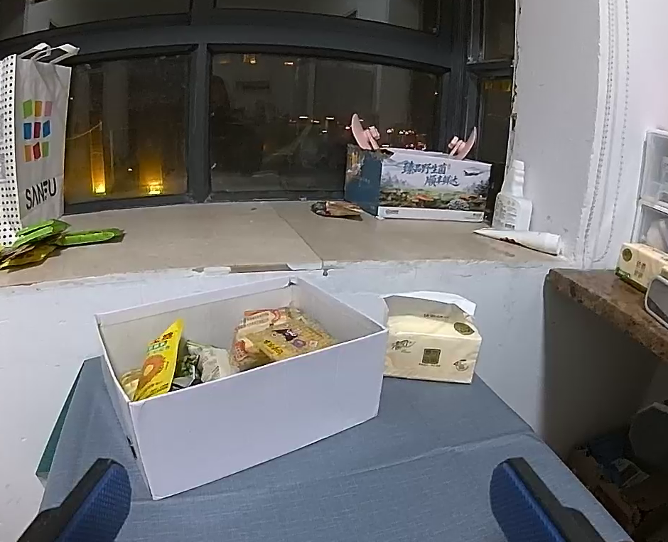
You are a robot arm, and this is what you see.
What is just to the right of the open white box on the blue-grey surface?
A pack of tissues

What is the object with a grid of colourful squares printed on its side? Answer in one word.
Bag

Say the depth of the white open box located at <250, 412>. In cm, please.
Looks like 38.2 cm.

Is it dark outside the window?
Yes, it is dark.

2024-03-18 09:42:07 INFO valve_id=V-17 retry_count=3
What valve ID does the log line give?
V-17

